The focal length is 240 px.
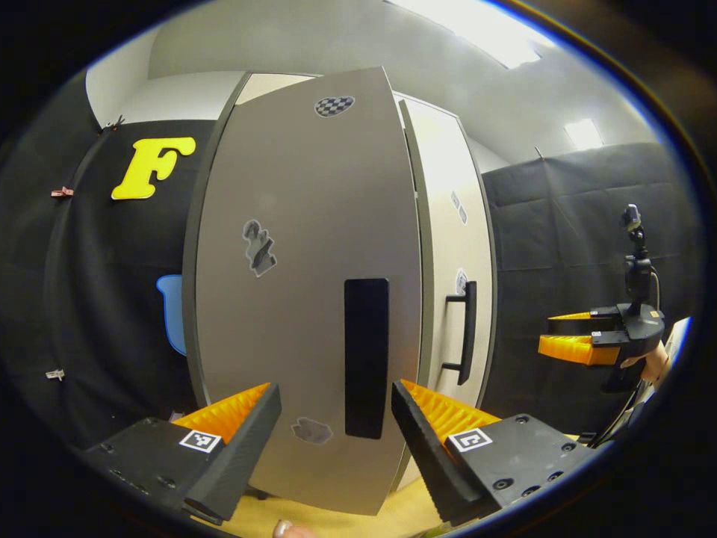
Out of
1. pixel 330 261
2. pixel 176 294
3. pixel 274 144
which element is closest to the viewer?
pixel 330 261

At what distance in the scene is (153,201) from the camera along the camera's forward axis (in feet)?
1.787

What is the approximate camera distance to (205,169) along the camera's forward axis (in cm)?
26.2

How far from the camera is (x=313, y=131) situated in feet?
0.710

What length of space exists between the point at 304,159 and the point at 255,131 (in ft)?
0.385

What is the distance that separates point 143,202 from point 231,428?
85.5 centimetres

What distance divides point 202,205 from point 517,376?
1424 mm

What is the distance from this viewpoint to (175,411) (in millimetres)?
505

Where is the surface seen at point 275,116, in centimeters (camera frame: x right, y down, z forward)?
(-10.1, -22.6, 23.8)

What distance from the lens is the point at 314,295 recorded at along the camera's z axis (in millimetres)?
201

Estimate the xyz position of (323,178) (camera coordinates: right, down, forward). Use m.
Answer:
(-0.031, -0.097, 0.207)

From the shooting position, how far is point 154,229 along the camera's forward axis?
553mm

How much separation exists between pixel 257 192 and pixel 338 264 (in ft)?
0.438

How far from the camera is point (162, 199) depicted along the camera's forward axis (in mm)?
566

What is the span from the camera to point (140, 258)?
1.700 ft

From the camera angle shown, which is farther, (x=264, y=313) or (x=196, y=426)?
(x=264, y=313)

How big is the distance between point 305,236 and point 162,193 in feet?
2.454

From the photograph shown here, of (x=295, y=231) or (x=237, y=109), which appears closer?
(x=295, y=231)

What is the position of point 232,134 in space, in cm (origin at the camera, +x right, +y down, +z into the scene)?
(-17.6, -22.4, 26.0)

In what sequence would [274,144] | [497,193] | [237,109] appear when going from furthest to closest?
[497,193], [237,109], [274,144]

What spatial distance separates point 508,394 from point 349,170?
1.377 m

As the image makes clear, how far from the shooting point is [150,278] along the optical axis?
539 millimetres
